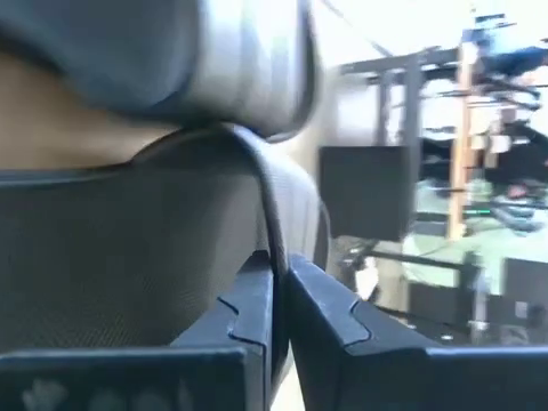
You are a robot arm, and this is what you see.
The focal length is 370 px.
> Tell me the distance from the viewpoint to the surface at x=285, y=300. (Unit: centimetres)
10 cm.
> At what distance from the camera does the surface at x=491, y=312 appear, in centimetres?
301 cm.
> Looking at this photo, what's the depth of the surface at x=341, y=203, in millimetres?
2492 mm.
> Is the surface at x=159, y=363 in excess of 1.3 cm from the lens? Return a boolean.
True
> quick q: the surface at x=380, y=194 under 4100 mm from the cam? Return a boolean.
True
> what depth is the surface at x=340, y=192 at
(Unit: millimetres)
2480 mm.
